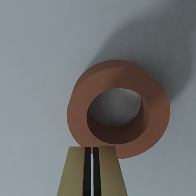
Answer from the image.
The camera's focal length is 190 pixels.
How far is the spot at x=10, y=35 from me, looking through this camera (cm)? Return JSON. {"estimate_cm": 9.7}
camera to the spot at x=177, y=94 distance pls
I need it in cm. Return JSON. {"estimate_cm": 11.1}
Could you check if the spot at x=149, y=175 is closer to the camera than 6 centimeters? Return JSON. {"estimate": false}
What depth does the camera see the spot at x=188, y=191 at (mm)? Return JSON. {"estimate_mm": 141}
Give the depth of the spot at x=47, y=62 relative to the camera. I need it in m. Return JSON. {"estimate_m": 0.103}
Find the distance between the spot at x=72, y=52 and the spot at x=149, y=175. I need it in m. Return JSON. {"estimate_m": 0.100}
